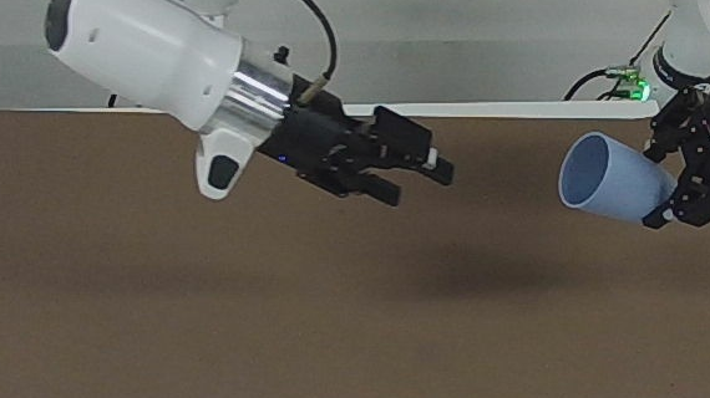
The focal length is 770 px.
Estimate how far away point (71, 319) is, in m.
1.007
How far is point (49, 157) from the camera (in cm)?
117.4
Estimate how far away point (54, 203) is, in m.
1.119
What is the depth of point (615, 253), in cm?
108.7
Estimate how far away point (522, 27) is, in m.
1.865
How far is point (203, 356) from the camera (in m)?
0.979
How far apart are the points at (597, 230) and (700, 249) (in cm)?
14.6
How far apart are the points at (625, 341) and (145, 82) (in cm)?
67.8
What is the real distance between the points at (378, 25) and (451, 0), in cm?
18.8
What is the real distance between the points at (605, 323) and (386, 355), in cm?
29.4
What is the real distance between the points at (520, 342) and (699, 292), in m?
0.261
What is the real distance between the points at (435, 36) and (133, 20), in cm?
139.7
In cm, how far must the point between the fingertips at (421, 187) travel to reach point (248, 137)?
19.0
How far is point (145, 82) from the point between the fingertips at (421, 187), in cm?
27.7
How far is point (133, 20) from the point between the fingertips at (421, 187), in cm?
30.2
